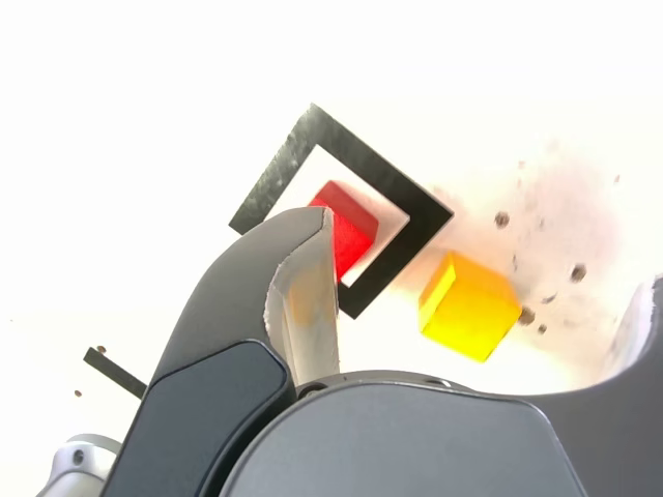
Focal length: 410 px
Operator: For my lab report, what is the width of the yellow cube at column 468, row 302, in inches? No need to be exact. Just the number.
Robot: 2
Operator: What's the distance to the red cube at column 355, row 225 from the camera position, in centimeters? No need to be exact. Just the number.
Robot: 21
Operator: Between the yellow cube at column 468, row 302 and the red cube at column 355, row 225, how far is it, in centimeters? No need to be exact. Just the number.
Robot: 7
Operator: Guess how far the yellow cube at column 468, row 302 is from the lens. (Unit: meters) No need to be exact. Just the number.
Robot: 0.21
